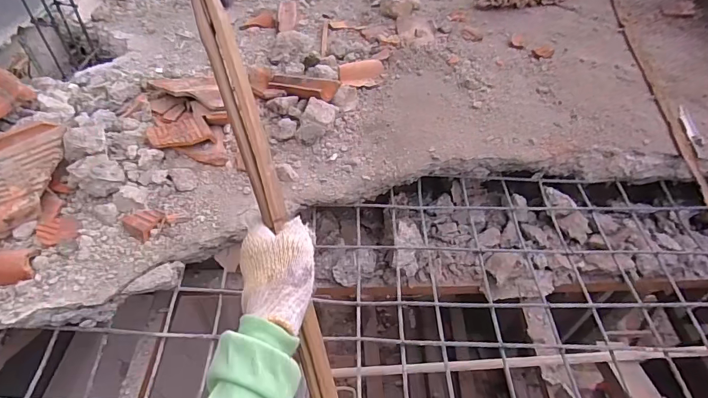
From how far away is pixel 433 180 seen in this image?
121.1 centimetres

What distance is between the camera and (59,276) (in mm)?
715

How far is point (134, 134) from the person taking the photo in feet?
3.095

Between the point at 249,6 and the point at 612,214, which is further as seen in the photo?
the point at 249,6

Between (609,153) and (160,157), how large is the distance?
1.051 metres

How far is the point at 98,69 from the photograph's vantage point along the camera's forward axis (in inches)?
45.87

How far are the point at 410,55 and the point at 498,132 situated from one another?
380 mm

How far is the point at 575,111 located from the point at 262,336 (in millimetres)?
1041

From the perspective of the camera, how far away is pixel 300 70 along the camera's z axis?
1.148 metres

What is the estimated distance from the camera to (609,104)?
1.101 meters

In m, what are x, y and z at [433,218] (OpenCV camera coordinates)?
(0.206, 0.052, 1.076)

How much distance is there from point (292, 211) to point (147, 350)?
0.438m

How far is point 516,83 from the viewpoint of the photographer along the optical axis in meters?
1.169

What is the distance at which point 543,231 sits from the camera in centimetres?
101.3

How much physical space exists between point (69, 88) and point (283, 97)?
0.558 metres

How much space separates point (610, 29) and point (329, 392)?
1.521m

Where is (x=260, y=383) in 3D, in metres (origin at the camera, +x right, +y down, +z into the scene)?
(-0.075, 0.147, 0.315)

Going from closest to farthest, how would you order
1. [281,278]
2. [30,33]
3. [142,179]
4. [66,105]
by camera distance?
[281,278] < [142,179] < [66,105] < [30,33]

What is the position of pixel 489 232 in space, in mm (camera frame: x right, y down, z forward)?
(340, 85, 1049)

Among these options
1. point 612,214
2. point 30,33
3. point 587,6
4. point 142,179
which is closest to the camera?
point 142,179

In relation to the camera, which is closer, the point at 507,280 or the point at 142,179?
the point at 142,179

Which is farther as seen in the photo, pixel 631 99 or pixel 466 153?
pixel 631 99

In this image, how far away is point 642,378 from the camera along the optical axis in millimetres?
785
